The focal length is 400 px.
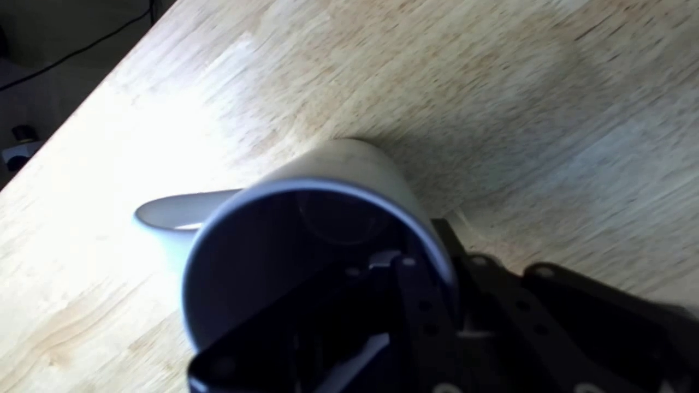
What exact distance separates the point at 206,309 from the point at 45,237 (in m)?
0.21

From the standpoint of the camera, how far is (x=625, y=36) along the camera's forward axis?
201mm

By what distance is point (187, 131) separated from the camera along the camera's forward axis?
9.68 inches

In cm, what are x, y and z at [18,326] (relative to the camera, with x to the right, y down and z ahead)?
(-25.7, 9.9, 30.9)

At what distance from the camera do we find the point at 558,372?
7.4 cm

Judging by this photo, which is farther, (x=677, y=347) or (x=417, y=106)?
(x=417, y=106)

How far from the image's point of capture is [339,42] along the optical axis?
0.22 m

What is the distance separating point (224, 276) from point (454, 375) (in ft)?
0.37

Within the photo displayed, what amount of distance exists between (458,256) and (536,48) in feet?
0.45

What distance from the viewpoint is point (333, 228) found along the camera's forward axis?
25.4cm

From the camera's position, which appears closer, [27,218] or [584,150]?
[584,150]

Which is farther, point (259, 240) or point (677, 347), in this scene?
point (259, 240)

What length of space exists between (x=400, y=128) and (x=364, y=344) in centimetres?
13.7

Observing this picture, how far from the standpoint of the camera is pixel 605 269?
23.8cm

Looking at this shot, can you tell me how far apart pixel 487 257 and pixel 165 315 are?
247mm

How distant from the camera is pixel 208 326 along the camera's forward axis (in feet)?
0.47

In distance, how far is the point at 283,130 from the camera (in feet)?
0.78

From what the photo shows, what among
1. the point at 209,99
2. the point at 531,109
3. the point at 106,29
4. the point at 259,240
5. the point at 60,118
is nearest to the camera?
the point at 259,240

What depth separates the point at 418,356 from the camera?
7.9 cm

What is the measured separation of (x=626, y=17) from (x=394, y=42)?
0.11m

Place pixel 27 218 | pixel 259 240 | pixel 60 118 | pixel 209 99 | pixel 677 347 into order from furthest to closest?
pixel 60 118 > pixel 27 218 > pixel 209 99 > pixel 259 240 > pixel 677 347

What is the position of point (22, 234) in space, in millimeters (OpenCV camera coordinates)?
(-233, 26, 284)

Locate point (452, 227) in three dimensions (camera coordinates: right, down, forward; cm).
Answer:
(6.1, 1.7, 24.2)
